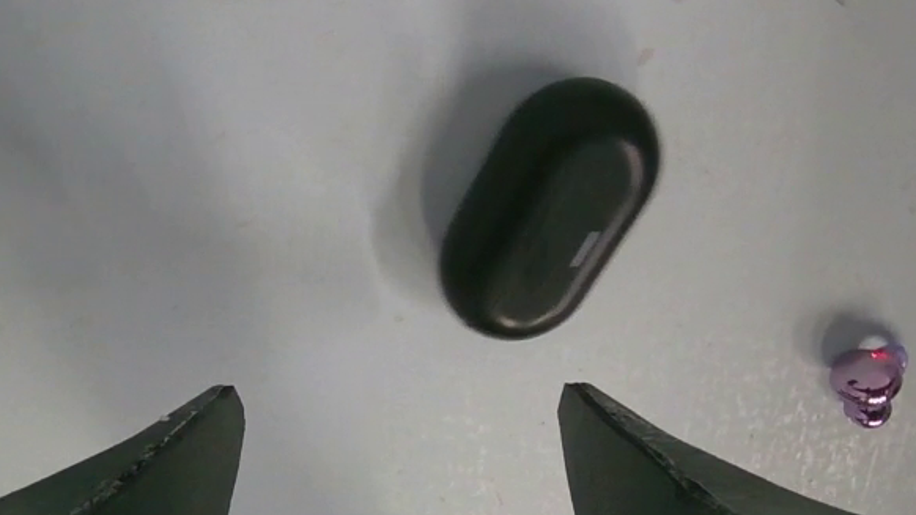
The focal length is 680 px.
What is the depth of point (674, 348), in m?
0.205
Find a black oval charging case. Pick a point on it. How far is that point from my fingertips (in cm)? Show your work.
Where the fingertips would meet: pixel (398, 399), depth ≈ 14.9 cm
Black oval charging case: pixel (561, 189), depth ≈ 15.1 cm
Ahead = object depth - fingertip depth = 15.1 - 14.9 = 0.2 cm
Right of the fingertips ≈ 3.6 cm
Down from the fingertips ≈ -4.6 cm
Distance = √(ahead² + right² + down²) = √(0.2² + 3.6² + (-4.6)²) = 5.8 cm
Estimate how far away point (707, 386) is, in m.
0.213
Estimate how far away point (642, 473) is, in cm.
9.5
